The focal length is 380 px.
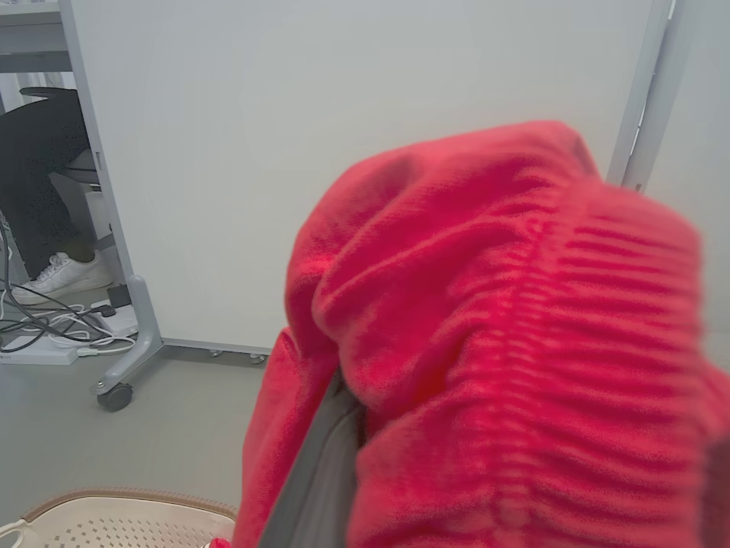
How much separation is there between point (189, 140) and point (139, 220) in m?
0.212

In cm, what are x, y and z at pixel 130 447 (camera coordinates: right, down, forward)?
(-43.9, 32.4, 70.2)

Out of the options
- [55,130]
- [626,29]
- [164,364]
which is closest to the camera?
[626,29]

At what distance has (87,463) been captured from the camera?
664 millimetres

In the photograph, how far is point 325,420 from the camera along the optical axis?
7.2cm

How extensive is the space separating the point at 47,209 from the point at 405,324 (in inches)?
59.74

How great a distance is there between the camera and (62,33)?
0.654 metres

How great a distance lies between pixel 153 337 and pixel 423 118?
767 millimetres

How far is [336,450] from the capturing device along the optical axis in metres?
0.067

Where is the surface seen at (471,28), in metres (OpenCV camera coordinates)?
(0.166, -0.387, 0.577)

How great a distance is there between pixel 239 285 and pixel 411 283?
31.51 inches

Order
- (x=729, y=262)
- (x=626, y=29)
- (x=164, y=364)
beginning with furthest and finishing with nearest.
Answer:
(x=164, y=364)
(x=729, y=262)
(x=626, y=29)

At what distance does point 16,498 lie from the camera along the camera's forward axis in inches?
23.28

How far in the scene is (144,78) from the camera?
0.662 metres

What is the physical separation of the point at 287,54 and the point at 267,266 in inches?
15.64

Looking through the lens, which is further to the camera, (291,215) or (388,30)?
(291,215)

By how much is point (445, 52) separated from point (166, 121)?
509mm

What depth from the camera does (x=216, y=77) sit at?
0.648 metres

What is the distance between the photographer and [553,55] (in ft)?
1.904

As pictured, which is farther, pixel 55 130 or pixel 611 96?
pixel 55 130

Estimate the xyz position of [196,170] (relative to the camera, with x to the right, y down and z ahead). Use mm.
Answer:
(-323, -199, 722)

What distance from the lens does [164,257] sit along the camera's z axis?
81.2cm

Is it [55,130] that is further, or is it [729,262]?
[55,130]
